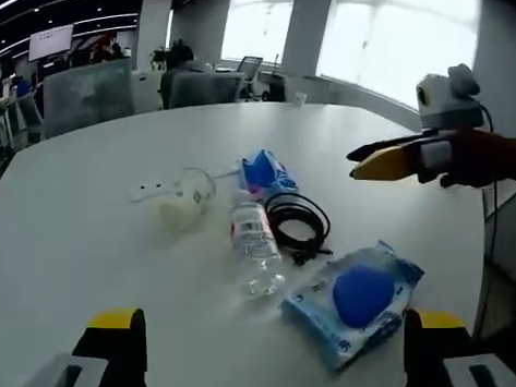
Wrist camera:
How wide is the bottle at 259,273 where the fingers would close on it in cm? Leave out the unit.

5.1

